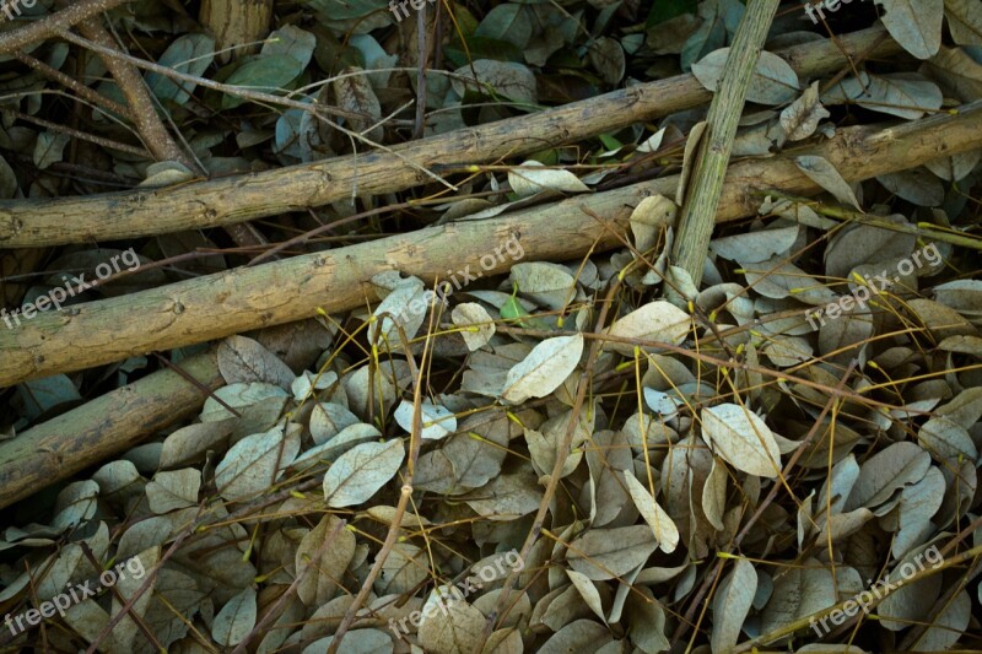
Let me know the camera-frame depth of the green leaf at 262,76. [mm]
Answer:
1171 mm
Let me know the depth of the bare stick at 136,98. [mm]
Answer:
1120 mm
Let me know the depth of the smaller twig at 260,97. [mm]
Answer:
1048 mm
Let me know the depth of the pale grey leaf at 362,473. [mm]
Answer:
999 mm
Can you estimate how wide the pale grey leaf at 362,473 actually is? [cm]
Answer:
3.6 cm
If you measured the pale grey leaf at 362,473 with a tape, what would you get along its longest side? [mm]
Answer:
66 mm
